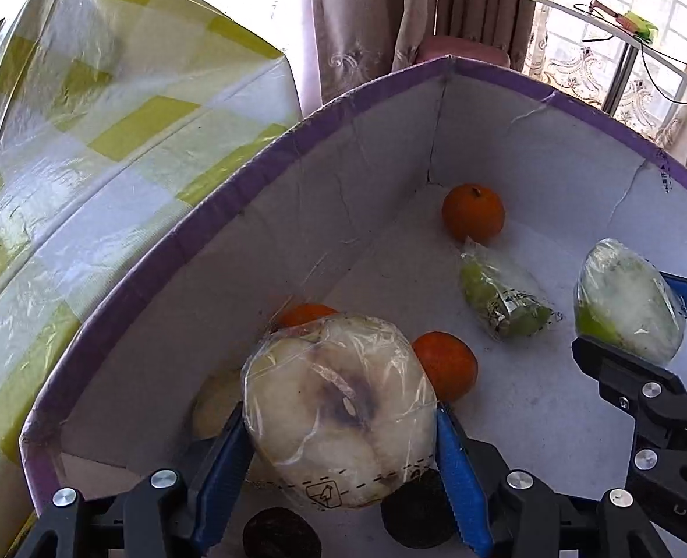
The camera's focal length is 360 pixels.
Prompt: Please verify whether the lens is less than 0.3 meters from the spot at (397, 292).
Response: Yes

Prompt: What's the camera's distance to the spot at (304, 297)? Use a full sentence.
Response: Relative to the camera, the spot at (304, 297) sits at a depth of 0.204 meters.

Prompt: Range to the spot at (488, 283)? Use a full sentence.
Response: From the viewpoint of this photo, the spot at (488, 283) is 0.175 meters away.

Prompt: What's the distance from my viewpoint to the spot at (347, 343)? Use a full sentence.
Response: From the lens, the spot at (347, 343) is about 0.112 meters away.

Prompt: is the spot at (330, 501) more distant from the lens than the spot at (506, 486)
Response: Yes

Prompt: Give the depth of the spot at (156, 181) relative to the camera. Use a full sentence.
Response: From the lens, the spot at (156, 181) is about 0.132 meters away.

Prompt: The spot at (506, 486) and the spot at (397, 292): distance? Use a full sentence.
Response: As the crow flies, the spot at (506, 486) to the spot at (397, 292) is 0.168 meters.

